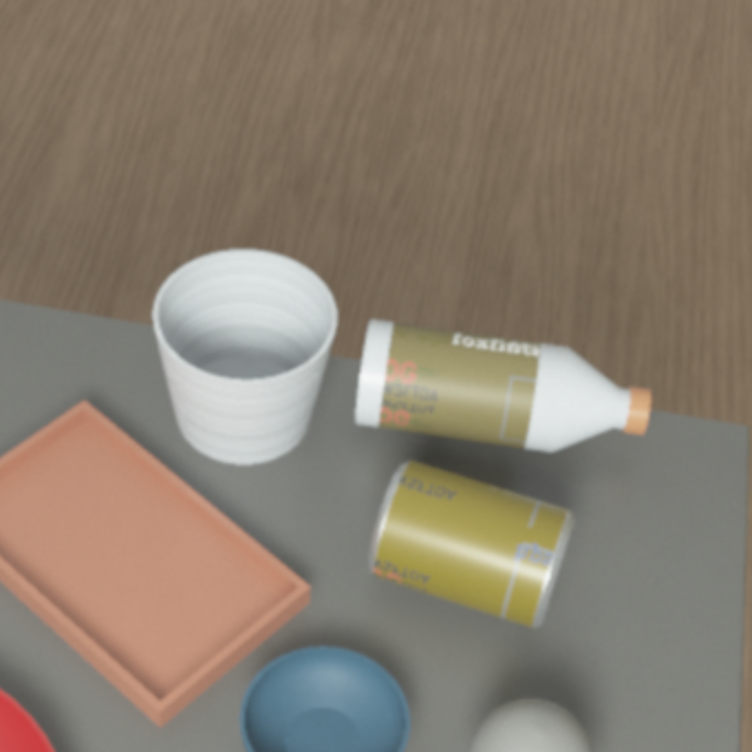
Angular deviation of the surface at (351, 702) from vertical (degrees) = 63°
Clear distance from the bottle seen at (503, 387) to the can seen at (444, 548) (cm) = 4.7 centimeters
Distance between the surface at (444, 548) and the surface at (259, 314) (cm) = 23.0 centimeters
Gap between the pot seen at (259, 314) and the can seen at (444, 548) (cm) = 7.8 centimeters
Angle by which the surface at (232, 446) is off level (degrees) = 82°
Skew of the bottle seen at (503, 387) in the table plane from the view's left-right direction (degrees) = 7°
